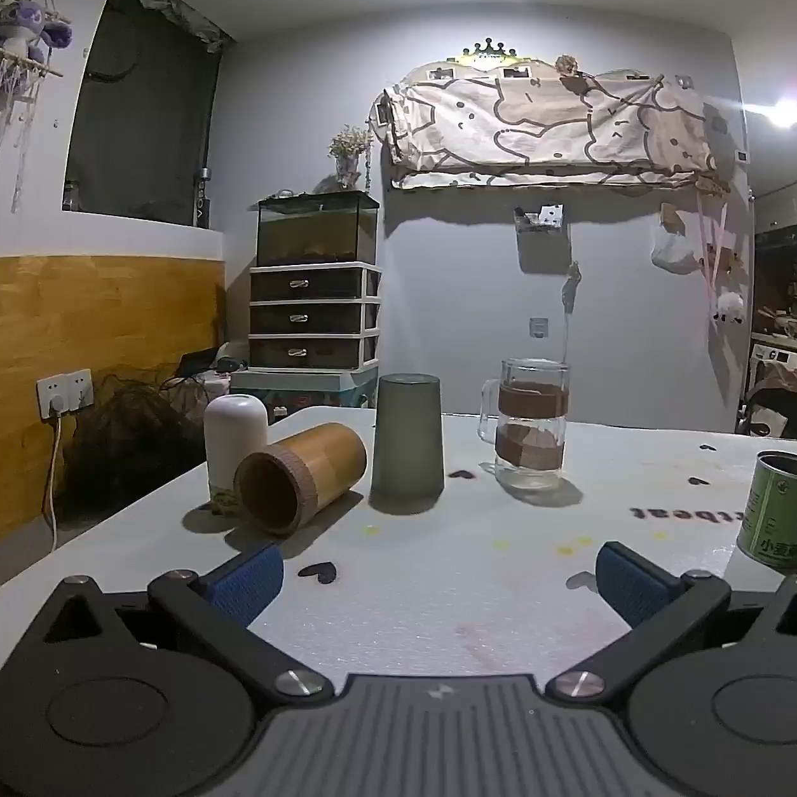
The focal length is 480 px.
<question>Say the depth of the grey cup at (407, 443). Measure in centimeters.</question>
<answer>44.9 cm</answer>
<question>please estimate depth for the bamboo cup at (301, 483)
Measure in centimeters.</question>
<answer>34.8 cm</answer>
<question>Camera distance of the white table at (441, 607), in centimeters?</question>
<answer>28.8 cm</answer>
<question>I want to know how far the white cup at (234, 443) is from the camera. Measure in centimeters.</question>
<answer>38.1 cm</answer>
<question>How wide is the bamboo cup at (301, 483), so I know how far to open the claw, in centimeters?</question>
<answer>6.5 cm</answer>
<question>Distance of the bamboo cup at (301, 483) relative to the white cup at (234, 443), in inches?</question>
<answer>3.3 in</answer>
